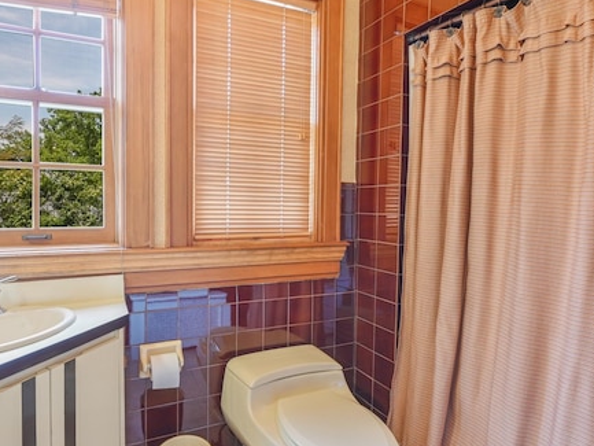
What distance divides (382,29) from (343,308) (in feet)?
4.51

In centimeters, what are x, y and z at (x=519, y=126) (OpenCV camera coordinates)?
(69, -31, 127)

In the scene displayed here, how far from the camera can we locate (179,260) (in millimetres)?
1466

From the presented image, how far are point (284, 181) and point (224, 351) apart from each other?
33.5 inches

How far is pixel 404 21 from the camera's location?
163 cm

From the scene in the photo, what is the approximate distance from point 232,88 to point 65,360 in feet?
4.14

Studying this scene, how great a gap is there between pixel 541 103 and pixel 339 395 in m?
1.26

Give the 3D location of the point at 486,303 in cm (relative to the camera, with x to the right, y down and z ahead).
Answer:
(64, 28, 138)

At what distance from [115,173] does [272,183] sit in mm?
719

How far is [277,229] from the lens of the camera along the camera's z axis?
1.77 metres

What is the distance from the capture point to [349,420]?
53.5 inches

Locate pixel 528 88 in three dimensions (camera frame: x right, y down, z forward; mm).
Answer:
(705, -423, 1240)

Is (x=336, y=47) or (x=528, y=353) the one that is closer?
(x=528, y=353)

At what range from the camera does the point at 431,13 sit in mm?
1519

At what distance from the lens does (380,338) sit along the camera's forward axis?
1821mm

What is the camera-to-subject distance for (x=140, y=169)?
1.38 metres

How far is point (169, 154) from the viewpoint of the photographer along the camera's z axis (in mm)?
1431

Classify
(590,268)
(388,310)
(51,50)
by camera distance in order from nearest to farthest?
(590,268), (51,50), (388,310)

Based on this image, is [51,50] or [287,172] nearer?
[51,50]

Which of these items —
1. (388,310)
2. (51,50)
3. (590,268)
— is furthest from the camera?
(388,310)

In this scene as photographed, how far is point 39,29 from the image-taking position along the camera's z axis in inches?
49.6

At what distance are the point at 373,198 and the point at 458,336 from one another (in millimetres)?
690
